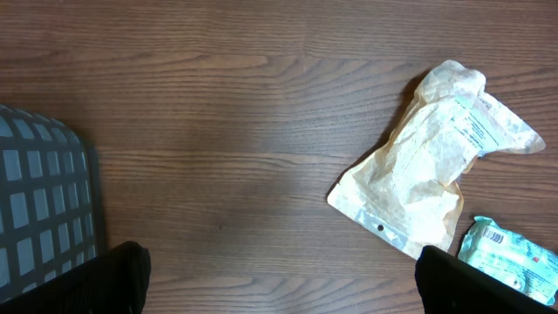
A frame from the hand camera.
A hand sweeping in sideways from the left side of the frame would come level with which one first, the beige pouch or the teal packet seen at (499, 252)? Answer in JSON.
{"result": "the beige pouch"}

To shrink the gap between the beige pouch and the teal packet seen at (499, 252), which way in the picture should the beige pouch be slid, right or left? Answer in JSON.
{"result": "right"}

